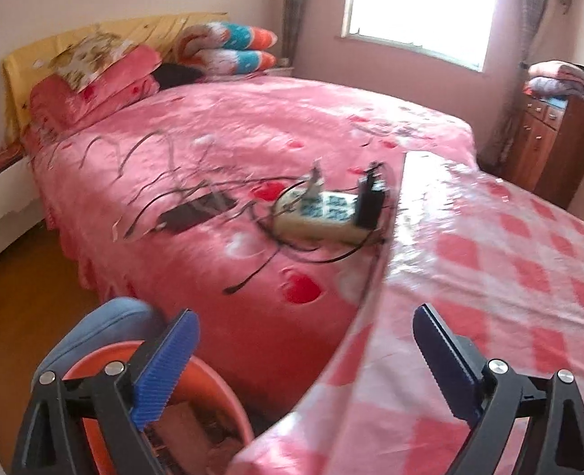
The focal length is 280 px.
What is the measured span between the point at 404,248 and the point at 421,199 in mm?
118

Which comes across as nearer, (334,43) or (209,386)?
(209,386)

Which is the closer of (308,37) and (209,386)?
(209,386)

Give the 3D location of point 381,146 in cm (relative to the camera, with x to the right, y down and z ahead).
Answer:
(25.3, -25.8, 72.5)

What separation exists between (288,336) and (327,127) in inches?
28.57

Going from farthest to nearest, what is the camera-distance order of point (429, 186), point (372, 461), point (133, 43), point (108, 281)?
point (133, 43) > point (108, 281) > point (429, 186) > point (372, 461)

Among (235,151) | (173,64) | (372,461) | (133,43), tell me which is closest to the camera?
(372,461)

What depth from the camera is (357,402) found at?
0.145 m

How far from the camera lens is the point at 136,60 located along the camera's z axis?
1.021 metres

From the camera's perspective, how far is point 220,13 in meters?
1.777

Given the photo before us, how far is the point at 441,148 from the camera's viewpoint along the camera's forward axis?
77.4cm

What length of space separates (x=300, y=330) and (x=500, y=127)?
8.735 ft

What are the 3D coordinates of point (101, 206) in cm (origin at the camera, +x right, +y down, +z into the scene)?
(-40.3, -6.3, 48.0)

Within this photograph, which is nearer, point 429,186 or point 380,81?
point 429,186

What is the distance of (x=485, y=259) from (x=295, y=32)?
297.8 cm

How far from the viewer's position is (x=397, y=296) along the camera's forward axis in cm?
21.3

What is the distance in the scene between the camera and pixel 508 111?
1704 mm

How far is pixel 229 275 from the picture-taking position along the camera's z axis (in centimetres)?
34.5

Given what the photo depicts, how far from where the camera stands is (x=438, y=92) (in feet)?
6.667

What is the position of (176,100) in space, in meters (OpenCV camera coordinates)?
(-0.577, -0.667, 1.152)

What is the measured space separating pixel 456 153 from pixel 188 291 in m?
0.894

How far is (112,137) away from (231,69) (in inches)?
45.45

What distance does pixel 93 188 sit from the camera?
0.523m
